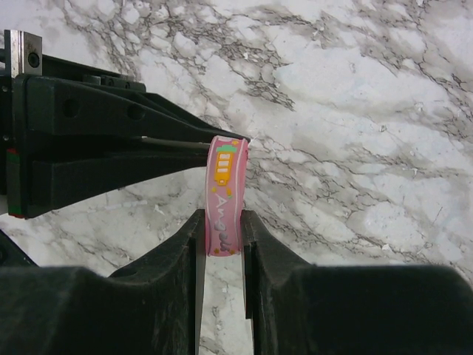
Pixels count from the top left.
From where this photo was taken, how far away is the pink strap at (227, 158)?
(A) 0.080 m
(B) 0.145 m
(B) 0.145 m
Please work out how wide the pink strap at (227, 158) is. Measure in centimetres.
1.8 cm
